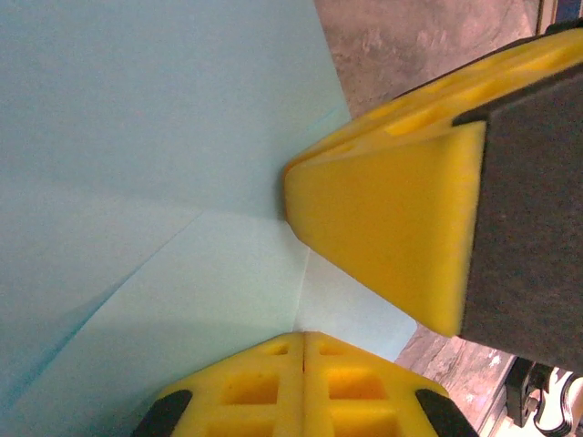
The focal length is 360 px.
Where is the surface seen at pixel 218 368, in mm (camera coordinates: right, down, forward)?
(-16, 30, 72)

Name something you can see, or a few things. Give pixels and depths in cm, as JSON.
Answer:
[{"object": "sheet", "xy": [137, 137], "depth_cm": 5.7}]

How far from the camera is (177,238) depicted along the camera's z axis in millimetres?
65

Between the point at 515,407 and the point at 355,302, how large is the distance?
0.800 ft

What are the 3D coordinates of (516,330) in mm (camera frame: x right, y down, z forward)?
(35, 18, 56)

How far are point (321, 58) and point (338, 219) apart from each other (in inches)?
1.47

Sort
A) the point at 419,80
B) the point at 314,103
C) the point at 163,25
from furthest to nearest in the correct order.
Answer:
the point at 419,80, the point at 314,103, the point at 163,25

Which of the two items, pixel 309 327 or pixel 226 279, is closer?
pixel 226 279

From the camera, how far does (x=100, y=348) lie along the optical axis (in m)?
0.06

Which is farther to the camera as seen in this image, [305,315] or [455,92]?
[305,315]

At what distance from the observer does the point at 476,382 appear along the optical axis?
207 millimetres

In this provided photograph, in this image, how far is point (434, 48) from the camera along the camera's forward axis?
0.11 metres

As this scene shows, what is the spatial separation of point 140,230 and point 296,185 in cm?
3.0

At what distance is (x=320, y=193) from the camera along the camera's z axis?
0.07m

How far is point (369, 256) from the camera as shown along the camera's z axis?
63mm

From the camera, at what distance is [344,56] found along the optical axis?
8.2 cm

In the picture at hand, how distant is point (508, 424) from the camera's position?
0.28 metres

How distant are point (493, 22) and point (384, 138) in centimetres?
10.1
